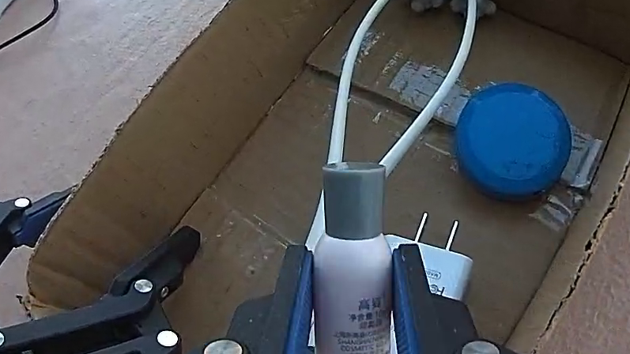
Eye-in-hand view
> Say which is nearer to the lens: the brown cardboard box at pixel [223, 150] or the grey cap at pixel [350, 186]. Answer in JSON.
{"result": "grey cap"}
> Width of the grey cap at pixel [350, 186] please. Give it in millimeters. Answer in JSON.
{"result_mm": 14}
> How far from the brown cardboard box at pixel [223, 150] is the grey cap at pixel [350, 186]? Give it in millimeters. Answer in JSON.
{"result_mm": 132}
